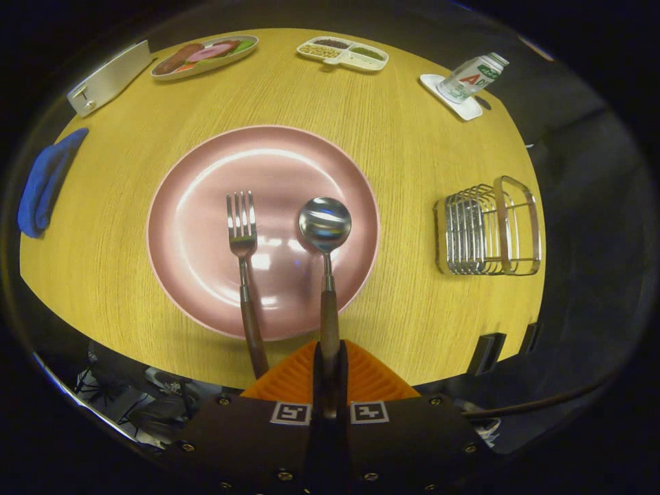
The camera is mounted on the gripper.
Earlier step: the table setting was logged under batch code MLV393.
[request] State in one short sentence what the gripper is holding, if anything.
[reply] The gripper is holding the spoon by its handle.
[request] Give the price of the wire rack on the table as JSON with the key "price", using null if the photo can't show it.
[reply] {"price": null}
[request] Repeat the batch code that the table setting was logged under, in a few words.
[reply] Batch code MLV393
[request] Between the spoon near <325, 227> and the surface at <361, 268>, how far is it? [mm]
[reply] 53 millimeters
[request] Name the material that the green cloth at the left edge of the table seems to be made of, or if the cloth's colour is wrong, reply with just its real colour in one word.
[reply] Blue
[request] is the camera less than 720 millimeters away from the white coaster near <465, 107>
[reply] yes
